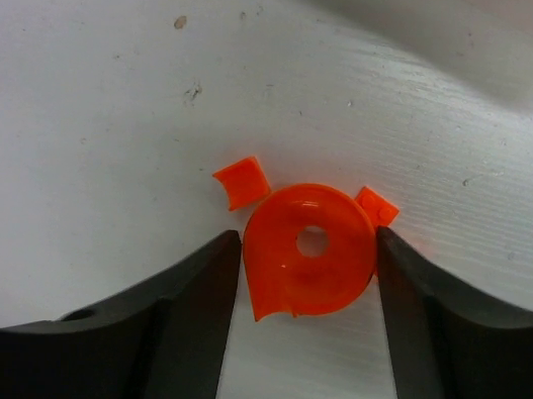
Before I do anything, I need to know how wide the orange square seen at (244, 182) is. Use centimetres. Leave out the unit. 1.6
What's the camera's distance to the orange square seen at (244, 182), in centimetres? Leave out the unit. 15.3
